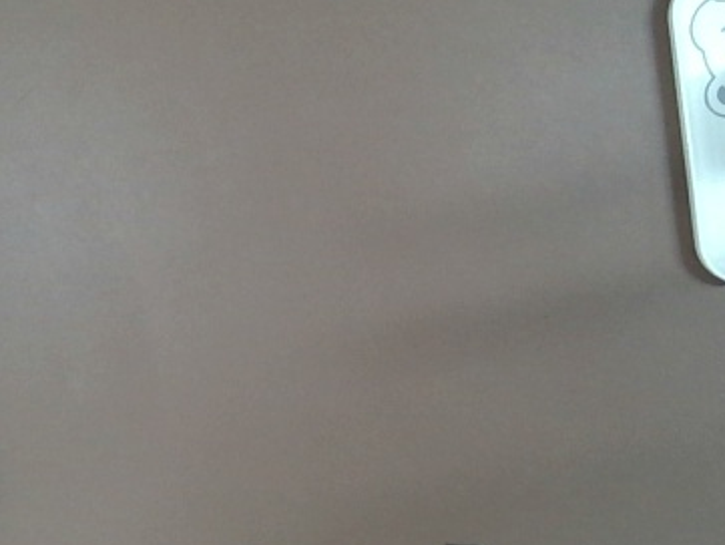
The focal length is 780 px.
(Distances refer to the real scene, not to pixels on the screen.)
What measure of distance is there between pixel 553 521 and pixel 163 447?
0.29 metres

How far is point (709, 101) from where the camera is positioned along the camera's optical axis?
0.58 m

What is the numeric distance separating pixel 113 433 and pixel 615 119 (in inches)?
16.60

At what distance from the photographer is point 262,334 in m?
0.56

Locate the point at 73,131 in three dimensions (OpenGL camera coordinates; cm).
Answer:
(-20.3, 9.9, -52.8)

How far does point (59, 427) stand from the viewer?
0.54 metres

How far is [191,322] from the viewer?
0.55 m

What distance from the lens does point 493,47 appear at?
55.9 centimetres

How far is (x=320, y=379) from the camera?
1.846ft

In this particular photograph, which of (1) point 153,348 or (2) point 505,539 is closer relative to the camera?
(1) point 153,348

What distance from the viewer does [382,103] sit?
0.55m

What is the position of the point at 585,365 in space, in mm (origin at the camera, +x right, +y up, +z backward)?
(159, -67, -585)

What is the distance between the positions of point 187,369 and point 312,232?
133 mm

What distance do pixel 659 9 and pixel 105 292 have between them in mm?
435

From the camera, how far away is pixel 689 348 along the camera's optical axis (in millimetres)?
593

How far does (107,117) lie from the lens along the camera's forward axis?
1.738 feet

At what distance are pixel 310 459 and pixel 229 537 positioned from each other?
0.08 m

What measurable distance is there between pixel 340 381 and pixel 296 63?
226 mm

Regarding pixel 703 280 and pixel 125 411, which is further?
pixel 703 280

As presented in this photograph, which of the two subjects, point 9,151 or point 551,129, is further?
point 551,129

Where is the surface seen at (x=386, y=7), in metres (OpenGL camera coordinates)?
(0.015, 0.183, -0.548)
